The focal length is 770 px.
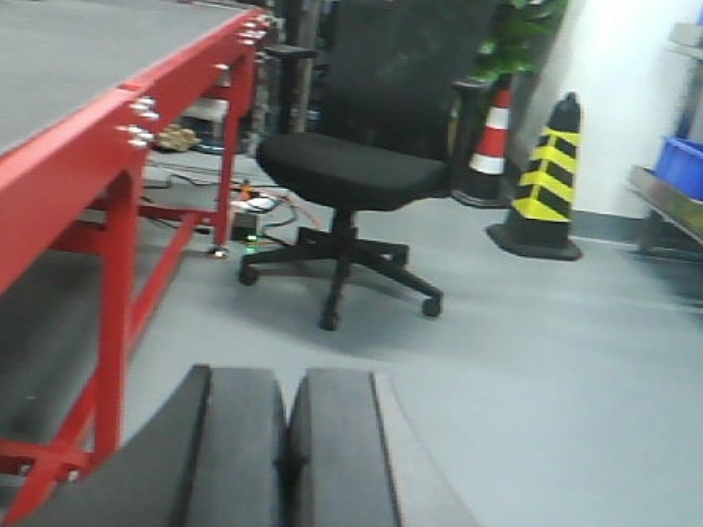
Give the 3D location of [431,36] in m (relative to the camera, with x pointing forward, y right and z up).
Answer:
(2.313, 0.234, 0.667)

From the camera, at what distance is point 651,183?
2.86m

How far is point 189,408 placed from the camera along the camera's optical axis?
0.11 metres

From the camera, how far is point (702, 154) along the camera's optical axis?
8.763 feet

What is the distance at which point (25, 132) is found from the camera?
76.3 centimetres

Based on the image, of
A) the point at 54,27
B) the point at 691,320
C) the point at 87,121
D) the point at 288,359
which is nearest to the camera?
the point at 87,121

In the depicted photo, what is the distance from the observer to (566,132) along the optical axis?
287.1 centimetres

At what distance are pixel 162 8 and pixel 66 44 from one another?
0.89 metres

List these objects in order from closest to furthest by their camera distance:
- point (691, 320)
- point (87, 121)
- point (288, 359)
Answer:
point (87, 121), point (288, 359), point (691, 320)

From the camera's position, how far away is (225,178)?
239.5 centimetres

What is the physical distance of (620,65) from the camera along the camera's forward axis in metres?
2.98

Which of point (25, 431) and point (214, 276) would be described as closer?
point (25, 431)

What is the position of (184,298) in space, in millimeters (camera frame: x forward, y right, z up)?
(2171, -473, -99)

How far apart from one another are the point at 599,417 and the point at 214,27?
1340 mm

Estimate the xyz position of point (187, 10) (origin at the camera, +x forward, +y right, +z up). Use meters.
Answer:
(2.168, -0.464, 0.721)

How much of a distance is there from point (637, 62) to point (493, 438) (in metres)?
1.78

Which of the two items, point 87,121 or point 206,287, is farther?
point 206,287

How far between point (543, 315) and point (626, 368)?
31.9 cm

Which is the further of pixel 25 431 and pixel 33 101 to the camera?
pixel 25 431

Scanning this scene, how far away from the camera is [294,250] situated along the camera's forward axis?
2336 millimetres

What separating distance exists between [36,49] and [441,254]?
1.85 metres

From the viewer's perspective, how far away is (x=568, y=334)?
237.4 cm

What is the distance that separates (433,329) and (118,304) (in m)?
1.27
